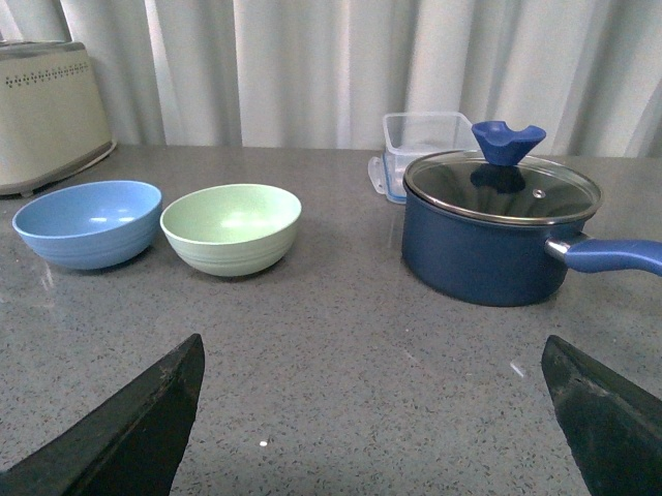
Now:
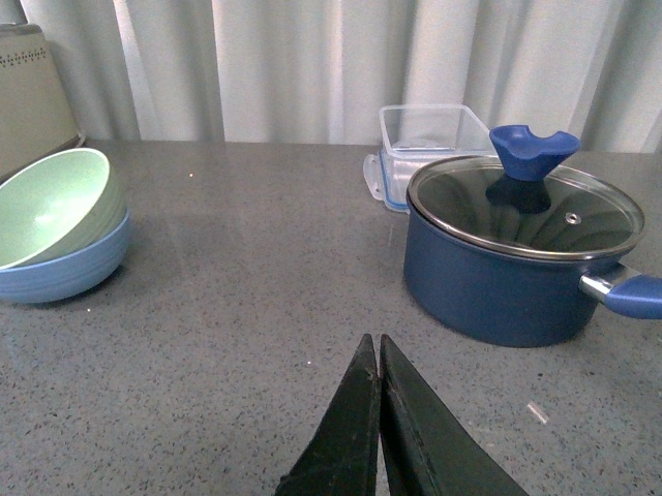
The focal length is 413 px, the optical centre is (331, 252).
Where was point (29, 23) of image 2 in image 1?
[73, 41]
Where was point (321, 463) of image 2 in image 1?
on the gripper
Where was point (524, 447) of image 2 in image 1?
[497, 376]
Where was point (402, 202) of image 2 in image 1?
[402, 194]
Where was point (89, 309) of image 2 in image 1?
[133, 276]
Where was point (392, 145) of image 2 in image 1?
[394, 146]
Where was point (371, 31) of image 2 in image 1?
[376, 47]
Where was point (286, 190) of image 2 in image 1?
[298, 186]
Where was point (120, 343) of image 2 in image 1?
[161, 301]
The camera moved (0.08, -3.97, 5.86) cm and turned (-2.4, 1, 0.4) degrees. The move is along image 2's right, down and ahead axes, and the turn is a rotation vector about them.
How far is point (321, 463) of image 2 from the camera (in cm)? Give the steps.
In image 1: it moves with the camera, so can't triangulate
Depth ≈ 6.2 cm
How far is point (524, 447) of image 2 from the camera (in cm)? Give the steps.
In image 1: (497, 376)
Lens distortion: small
Without the rotation = (497, 376) rotated by (2.4, -1, -0.4) degrees = (488, 355)
Shift in y = 355 - 447 = -92 px
Pixels from centre = 355 - 252 = 103 px
Depth = (focal length × move down - pixels from centre × move ahead) / shift = (413 × (-3.97) - 103 × 5.86) / (-92) = (-1639.61 - 603.58) / (-92) = -2243.19 / (-92) = 24.4 cm
